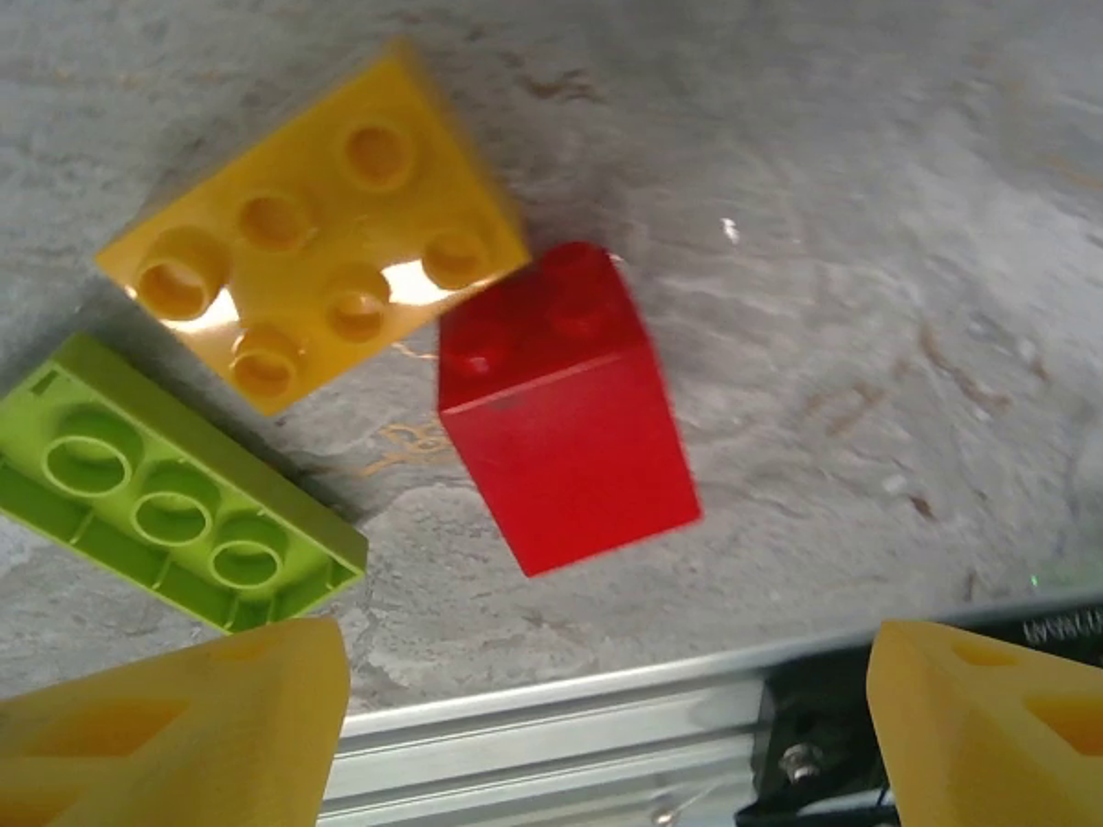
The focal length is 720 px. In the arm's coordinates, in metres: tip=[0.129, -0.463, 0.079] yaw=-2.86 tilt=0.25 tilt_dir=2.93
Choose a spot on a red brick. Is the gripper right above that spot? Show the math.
Red brick: at (566, 407)
Where the gripper would land: (570, 522)
Error right in the image ≈ 0.000 m
Error up in the image ≈ 0.022 m
Image right, in the arm's axes = (cos(yaw), sin(yaw)) = (cos(-2.86), sin(-2.86)) = (-0.961, -0.278)
Image up, in the arm's axes = (-sin(yaw), cos(yaw)) = (0.278, -0.961)
Move = error right · image right + error up · image up = 0.000 · (-0.961, -0.278) + 0.022 · (0.278, -0.961) = (0.006, -0.021) m
Goal = tip + move = (0.129, -0.463) + (0.006, -0.021) = (0.135, -0.484) m
Distance to move = √(0.006² + (-0.021)²) = 0.022 m
Lined up (within 0.02 m)? 0.022 ≥ 0.02, so no
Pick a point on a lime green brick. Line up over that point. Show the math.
Lime green brick: at (175, 486)
Where the gripper would land: (570, 522)
Error right in the image ≈ -0.065 m
Error up in the image ≈ 0.000 m
Image right, in the arm's axes = (cos(yaw), sin(yaw)) = (cos(-2.86), sin(-2.86)) = (-0.961, -0.278)
Image up, in the arm's axes = (-sin(yaw), cos(yaw)) = (0.278, -0.961)
Move = error right · image right + error up · image up = -0.065 · (-0.961, -0.278) + 0.000 · (0.278, -0.961) = (0.062, 0.018) m
Goal = tip + move = (0.129, -0.463) + (0.062, 0.018) = (0.191, -0.445) m
Distance to move = √(0.062² + 0.018²) = 0.065 m
Lined up before moving (within 0.02 m)? 0.065 ≥ 0.02, so no
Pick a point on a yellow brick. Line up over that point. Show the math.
Yellow brick: at (314, 250)
Where the gripper would land: (570, 522)
Error right in the image ≈ -0.031 m
Error up in the image ≈ 0.043 m
Image right, in the arm's axes = (cos(yaw), sin(yaw)) = (cos(-2.86), sin(-2.86)) = (-0.961, -0.278)
Image up, in the arm's axes = (-sin(yaw), cos(yaw)) = (0.278, -0.961)
Move = error right · image right + error up · image up = -0.031 · (-0.961, -0.278) + 0.043 · (0.278, -0.961) = (0.042, -0.033) m
Goal = tip + move = (0.129, -0.463) + (0.042, -0.033) = (0.171, -0.496) m
Distance to move = √(0.042² + (-0.033)²) = 0.053 m
Lined up before moving (within 0.02 m)? 0.053 ≥ 0.02, so no
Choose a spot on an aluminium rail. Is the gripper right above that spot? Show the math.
Aluminium rail: at (606, 719)
Where the gripper would land: (570, 522)
Error right in the image ≈ 0.014 m
Error up in the image ≈ -0.112 m
Image right, in the arm's axes = (cos(yaw), sin(yaw)) = (cos(-2.86), sin(-2.86)) = (-0.961, -0.278)
Image up, in the arm's axes = (-sin(yaw), cos(yaw)) = (0.278, -0.961)
Move = error right · image right + error up · image up = 0.014 · (-0.961, -0.278) + (-0.112) · (0.278, -0.961) = (-0.045, 0.104) m
Goal = tip + move = (0.129, -0.463) + (-0.045, 0.104) = (0.084, -0.359) m
Distance to move = √((-0.045)² + 0.104²) = 0.113 m
Lined up (within 0.02 m)? 0.113 ≥ 0.02, so no
